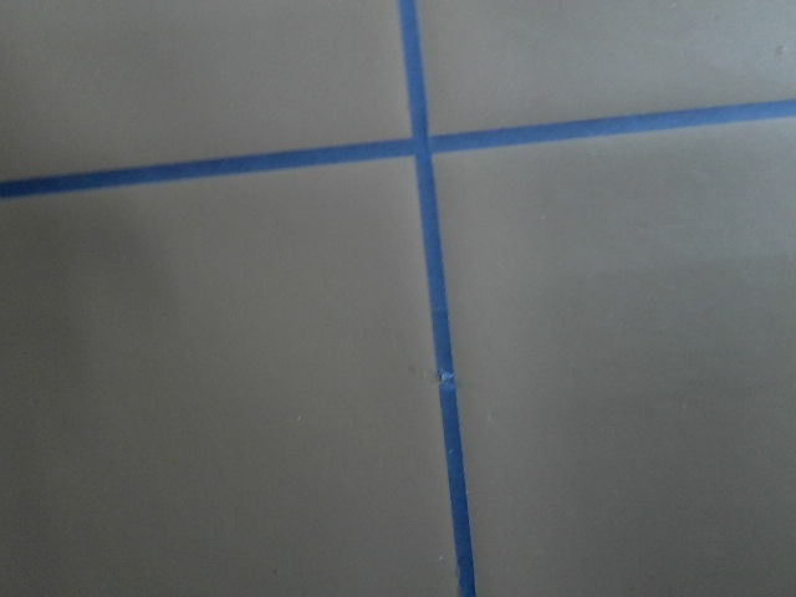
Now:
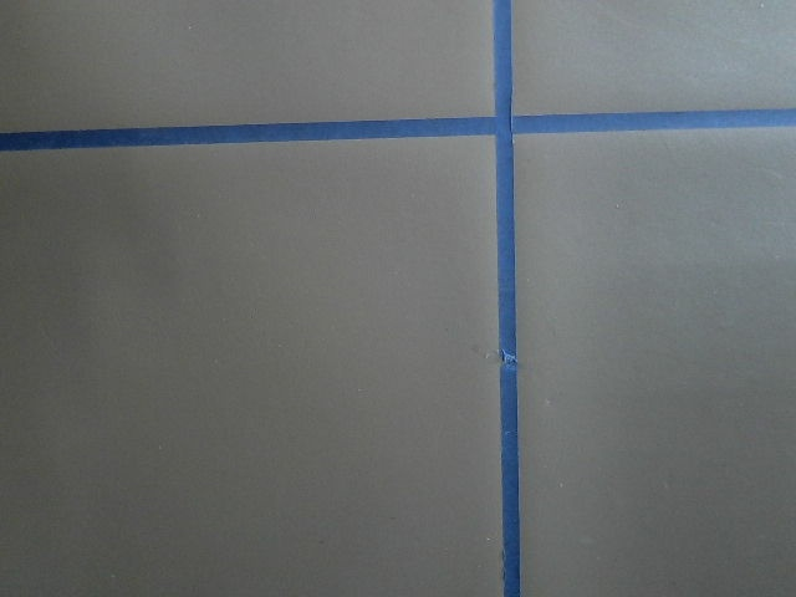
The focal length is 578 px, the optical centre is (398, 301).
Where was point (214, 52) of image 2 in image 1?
[129, 96]
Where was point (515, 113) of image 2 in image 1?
[432, 133]
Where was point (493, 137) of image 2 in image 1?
[412, 158]
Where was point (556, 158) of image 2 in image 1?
[477, 175]
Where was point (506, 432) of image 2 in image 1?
[450, 450]
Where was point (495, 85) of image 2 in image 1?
[410, 106]
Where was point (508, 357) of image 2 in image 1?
[445, 376]
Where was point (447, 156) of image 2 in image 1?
[368, 180]
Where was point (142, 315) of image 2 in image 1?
[80, 360]
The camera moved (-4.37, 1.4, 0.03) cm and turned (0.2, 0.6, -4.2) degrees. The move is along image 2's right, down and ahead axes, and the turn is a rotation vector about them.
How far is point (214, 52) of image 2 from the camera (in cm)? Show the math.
Match in image 1: (129, 96)
Lens distortion: small
Corrected for the turn = (129, 96) rotated by (-0.2, -0.6, 4.2) degrees = (138, 78)
Shift in x = 138 - 214 = -76 px
Pixels from centre = 138 - 398 = -260 px
Depth = (focal length · move right - pixels from centre · move ahead) / shift = (578 · (-4.37) - (-260) · 0.03) / (-76) = (-2525.86 - (-7.8)) / (-76) = -2518.06 / (-76) = 33.1 cm
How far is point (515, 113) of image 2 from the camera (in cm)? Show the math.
Match in image 1: (432, 133)
Lens distortion: small
Corrected for the turn = (432, 133) rotated by (-0.2, -0.6, 4.2) degrees = (438, 138)
Shift in x = 438 - 515 = -77 px
Pixels from centre = 438 - 398 = 40 px
Depth = (focal length · move right - pixels from centre · move ahead) / shift = (578 · (-4.37) - 40 · 0.03) / (-77) = (-2525.86 - 1.2) / (-77) = -2527.06 / (-77) = 32.8 cm
